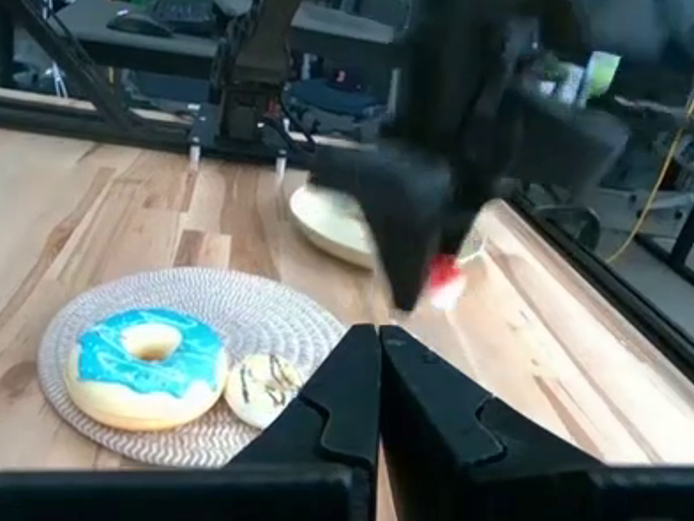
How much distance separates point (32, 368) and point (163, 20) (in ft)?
3.59

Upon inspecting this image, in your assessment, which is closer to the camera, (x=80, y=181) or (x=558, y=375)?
(x=558, y=375)

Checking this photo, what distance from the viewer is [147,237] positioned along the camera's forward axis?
1.635 ft

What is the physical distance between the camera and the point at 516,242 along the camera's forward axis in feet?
2.17

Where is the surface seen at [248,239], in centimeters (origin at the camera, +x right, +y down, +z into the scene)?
(-9.3, -2.0, 53.4)

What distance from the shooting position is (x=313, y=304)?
1.448 ft

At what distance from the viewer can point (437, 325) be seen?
0.46 meters

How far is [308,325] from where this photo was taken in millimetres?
415

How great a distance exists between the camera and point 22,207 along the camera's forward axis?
501mm

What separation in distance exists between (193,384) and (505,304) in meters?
0.32

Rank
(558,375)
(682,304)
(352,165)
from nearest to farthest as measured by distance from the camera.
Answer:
(352,165), (558,375), (682,304)

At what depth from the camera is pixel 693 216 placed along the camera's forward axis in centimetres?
300.8

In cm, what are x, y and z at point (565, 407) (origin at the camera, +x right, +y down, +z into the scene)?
(15.0, 10.0, 40.1)

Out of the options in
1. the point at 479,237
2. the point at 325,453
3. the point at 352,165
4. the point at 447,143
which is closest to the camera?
the point at 325,453

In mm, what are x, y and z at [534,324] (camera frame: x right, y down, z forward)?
(160, 54, 498)

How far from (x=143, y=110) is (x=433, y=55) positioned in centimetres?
61.2

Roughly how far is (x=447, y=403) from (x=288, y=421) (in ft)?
0.07

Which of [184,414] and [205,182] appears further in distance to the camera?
[205,182]

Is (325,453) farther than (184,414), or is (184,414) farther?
(184,414)

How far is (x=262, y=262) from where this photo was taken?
500 mm

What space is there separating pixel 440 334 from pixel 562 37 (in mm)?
285

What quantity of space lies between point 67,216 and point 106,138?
226mm

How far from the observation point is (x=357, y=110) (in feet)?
10.60
